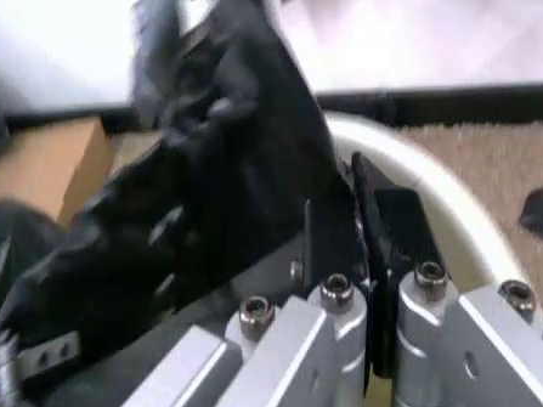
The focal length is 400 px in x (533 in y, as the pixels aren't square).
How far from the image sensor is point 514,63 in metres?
0.464

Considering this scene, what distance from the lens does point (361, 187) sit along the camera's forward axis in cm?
12.1

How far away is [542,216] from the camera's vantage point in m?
0.441

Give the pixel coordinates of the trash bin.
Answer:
(439, 176)

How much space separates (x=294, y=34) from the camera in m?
0.528

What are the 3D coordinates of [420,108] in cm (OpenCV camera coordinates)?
(21.5, -10.2, 54.4)

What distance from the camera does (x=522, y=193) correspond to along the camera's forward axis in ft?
1.519

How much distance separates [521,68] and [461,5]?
10.9 cm

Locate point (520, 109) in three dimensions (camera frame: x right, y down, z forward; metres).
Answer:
(0.338, -0.095, 0.496)

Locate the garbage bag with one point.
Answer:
(220, 163)

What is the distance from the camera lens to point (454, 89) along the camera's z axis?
1.686 feet

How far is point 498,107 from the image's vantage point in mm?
504

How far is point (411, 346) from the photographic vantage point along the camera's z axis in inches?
3.34
